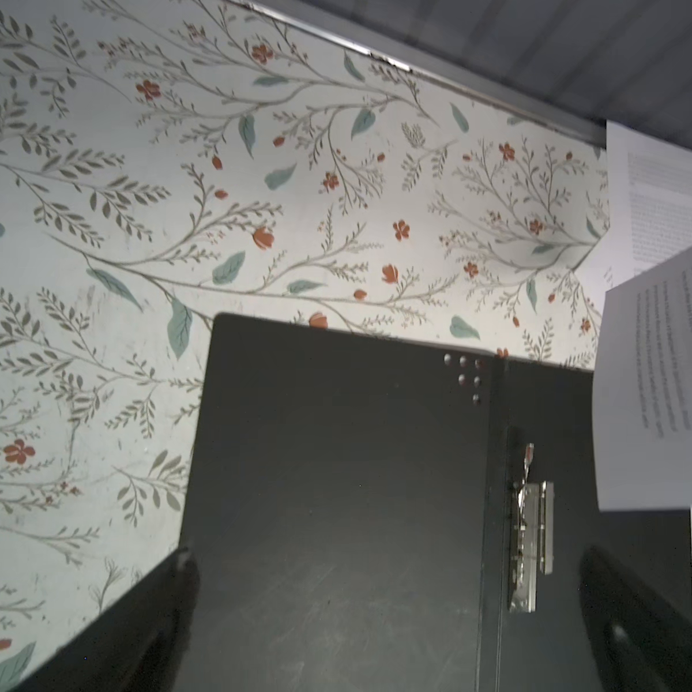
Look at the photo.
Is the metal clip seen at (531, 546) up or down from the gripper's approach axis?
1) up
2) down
2
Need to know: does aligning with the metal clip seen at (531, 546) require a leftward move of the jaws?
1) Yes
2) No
2
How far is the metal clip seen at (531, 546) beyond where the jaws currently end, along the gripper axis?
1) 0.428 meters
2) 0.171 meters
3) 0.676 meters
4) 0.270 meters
2
